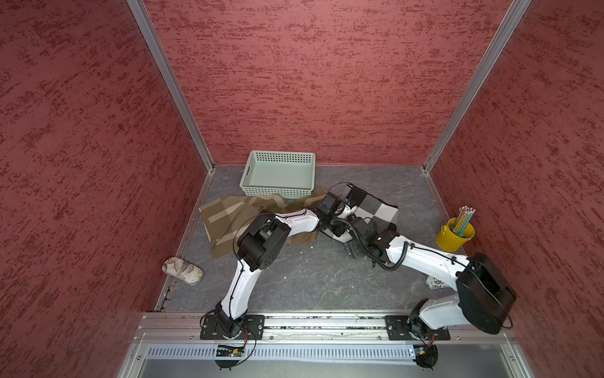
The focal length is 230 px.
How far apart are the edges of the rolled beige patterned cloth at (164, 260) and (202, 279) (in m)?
0.169
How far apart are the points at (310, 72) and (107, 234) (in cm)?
83.8
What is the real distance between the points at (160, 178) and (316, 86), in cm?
70.1
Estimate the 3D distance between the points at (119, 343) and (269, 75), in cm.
101.2
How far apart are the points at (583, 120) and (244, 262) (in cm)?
91.4
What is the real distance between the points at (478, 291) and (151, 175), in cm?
99.0
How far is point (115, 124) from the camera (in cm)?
65.9
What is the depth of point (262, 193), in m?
1.070
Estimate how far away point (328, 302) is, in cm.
81.0
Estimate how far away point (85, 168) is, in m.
0.568
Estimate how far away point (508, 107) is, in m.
0.772
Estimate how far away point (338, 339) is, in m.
0.738
